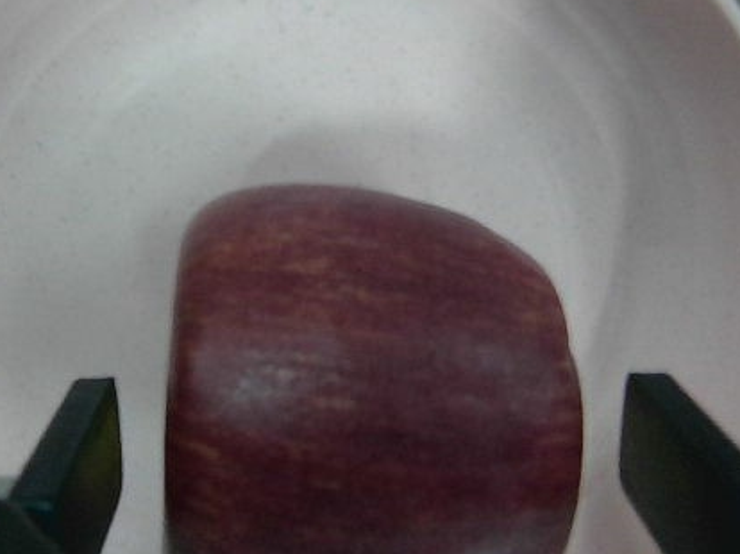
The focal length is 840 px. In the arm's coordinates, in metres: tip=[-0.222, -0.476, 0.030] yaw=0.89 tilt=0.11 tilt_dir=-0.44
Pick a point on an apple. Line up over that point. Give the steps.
Apple: at (374, 410)
Spot straight below the gripper: (367, 399)
Gap right in the image ≈ -0.002 m
Gap up in the image ≈ 0.024 m
Image right, in the arm's axes = (cos(yaw), sin(yaw)) = (cos(0.89), sin(0.89)) = (0.629, 0.777)
Image up, in the arm's axes = (-sin(yaw), cos(yaw)) = (-0.777, 0.629)
Move = gap right × image right + gap up × image up = -0.002 × (0.629, 0.777) + 0.024 × (-0.777, 0.629) = (-0.020, 0.014) m
New position = tip + move = (-0.222, -0.476) + (-0.020, 0.014) = (-0.242, -0.462) m
Distance to move = √((-0.020)² + 0.014²) = 0.024 m
Already lined up (within 0.02 m)? 0.024 ≥ 0.02, so no
